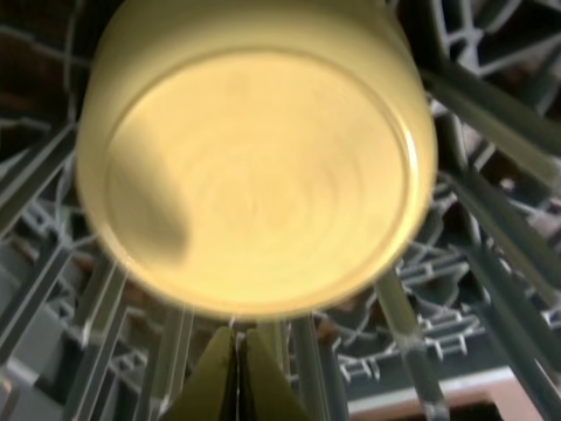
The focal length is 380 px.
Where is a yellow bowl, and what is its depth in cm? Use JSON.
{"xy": [256, 152], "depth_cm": 9.4}
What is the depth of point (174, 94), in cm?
8.6
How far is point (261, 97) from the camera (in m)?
0.086
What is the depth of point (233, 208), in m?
0.103
